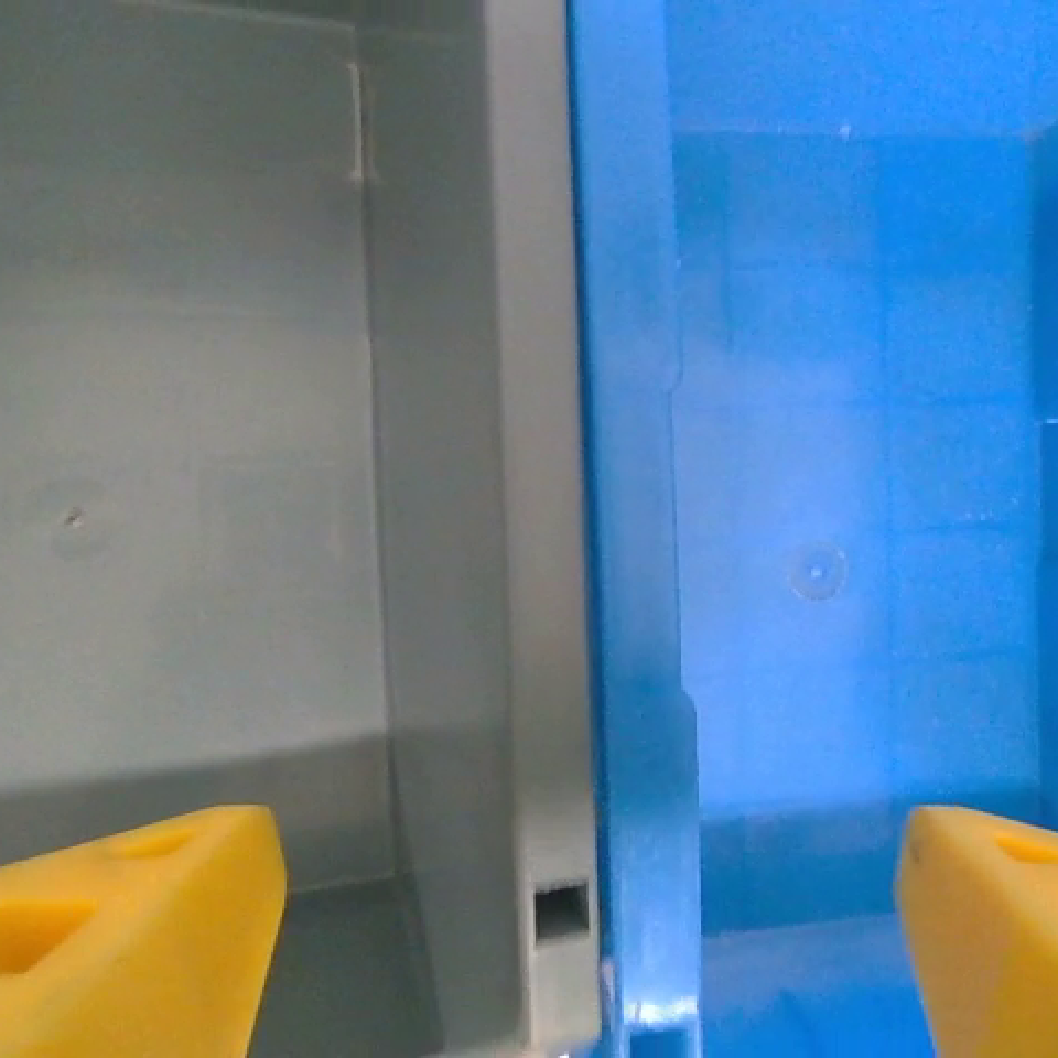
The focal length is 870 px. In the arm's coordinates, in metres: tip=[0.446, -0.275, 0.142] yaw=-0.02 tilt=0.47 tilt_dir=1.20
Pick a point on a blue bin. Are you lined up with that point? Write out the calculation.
Blue bin: pixel (926, 263)
Going straight down, the gripper lands at: (576, 828)
Gap right in the picture ~ 0.108 m
Gap up in the picture ~ 0.102 m
Picture right, in the arm's axes = (cos(yaw), sin(yaw)) = (cos(-0.02), sin(-0.02)) = (1.000, -0.020)
Picture up, in the arm's axes = (-sin(yaw), cos(yaw)) = (0.020, 1.000)
Move = gap right * picture right + gap up * picture up = 0.108 * (1.000, -0.020) + 0.102 * (0.020, 1.000) = (0.110, 0.100) m
Goal = tip + move = (0.446, -0.275) + (0.110, 0.100) = (0.556, -0.175) m
Distance to move = sqrt(0.110**2 + 0.100**2) = 0.149 m
Lined up (within 0.02 m)? 0.149 >= 0.02, so no
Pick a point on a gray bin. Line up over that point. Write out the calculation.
Gray bin: pixel (221, 417)
Going straight down, the gripper lands at: (576, 828)
Gap right in the picture ~ -0.064 m
Gap up in the picture ~ 0.060 m
Picture right, in the arm's axes = (cos(yaw), sin(yaw)) = (cos(-0.02), sin(-0.02)) = (1.000, -0.020)
Picture up, in the arm's axes = (-sin(yaw), cos(yaw)) = (0.020, 1.000)
Move = gap right * picture right + gap up * picture up = -0.064 * (1.000, -0.020) + 0.060 * (0.020, 1.000) = (-0.063, 0.061) m
Goal = tip + move = (0.446, -0.275) + (-0.063, 0.061) = (0.383, -0.214) m
Distance to move = sqrt((-0.063)**2 + 0.061**2) = 0.088 m
Already lined up (within 0.02 m)? 0.088 >= 0.02, so no
